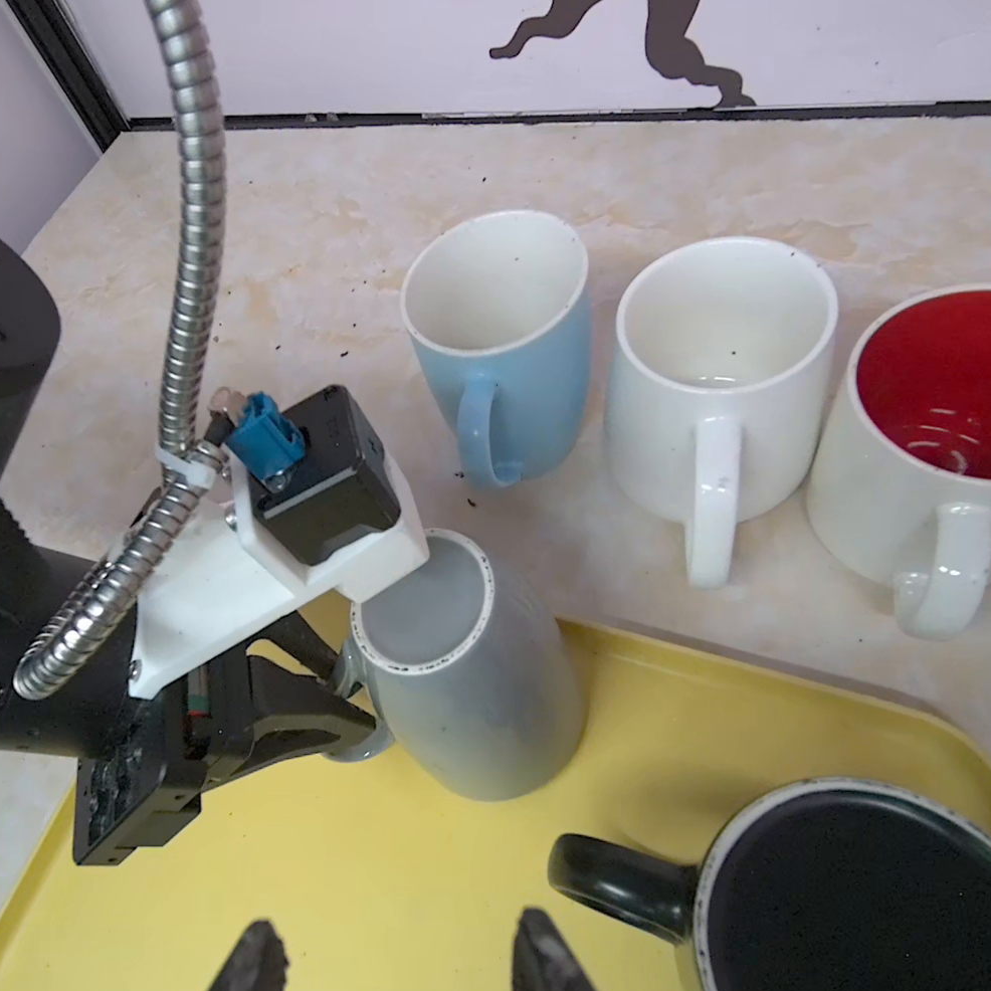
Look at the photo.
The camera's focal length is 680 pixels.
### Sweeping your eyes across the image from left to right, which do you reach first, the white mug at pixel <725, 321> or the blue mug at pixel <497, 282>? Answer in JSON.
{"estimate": "the blue mug"}

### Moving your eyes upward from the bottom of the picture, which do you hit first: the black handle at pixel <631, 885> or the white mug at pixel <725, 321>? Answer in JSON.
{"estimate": "the black handle"}

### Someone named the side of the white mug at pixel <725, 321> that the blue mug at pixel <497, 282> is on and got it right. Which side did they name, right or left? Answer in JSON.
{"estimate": "left"}

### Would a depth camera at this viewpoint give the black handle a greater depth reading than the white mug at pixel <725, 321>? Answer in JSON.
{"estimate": "no"}

